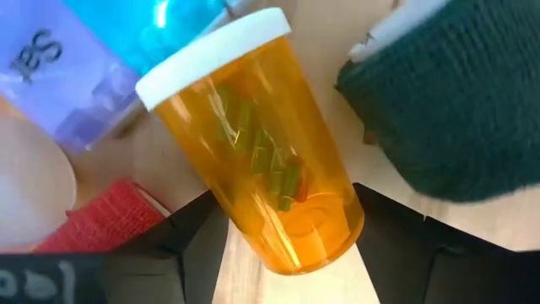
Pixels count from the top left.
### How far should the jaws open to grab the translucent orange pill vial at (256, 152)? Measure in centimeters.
4.0

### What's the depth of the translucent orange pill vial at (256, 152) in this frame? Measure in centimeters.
7.7

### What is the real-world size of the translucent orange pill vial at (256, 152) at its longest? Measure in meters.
0.074

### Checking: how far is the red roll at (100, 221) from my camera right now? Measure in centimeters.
9.1

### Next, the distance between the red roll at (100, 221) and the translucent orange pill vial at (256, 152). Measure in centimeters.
5.9

